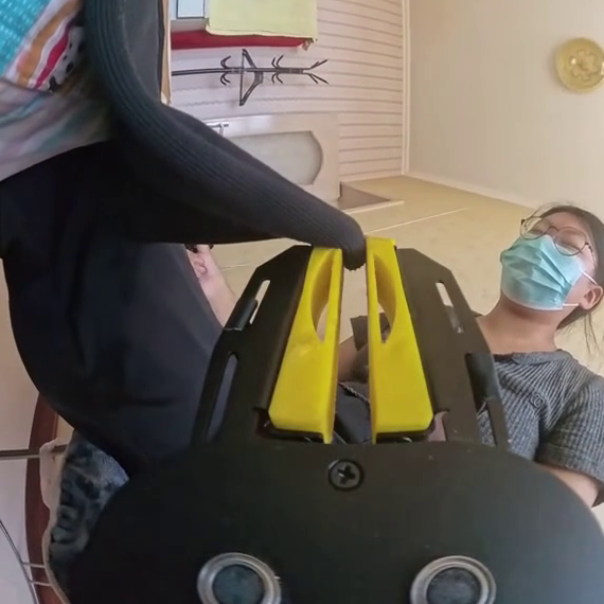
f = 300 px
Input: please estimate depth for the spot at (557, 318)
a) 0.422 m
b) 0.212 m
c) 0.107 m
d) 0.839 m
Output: a)
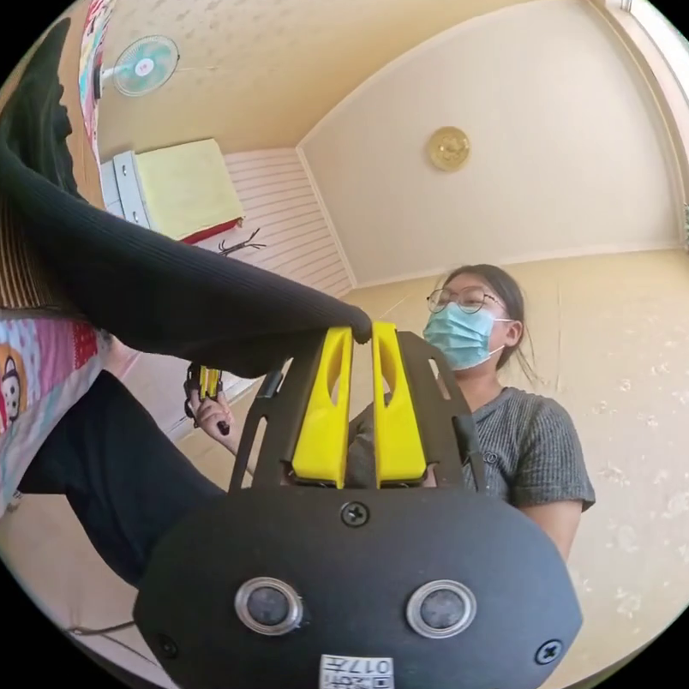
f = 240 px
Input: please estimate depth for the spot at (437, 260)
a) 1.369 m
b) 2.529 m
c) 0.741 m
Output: b)
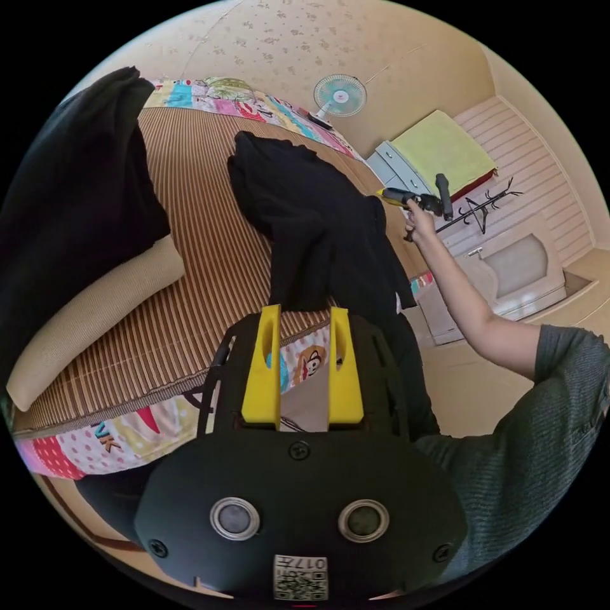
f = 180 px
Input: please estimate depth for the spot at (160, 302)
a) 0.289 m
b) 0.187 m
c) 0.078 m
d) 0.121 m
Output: b)
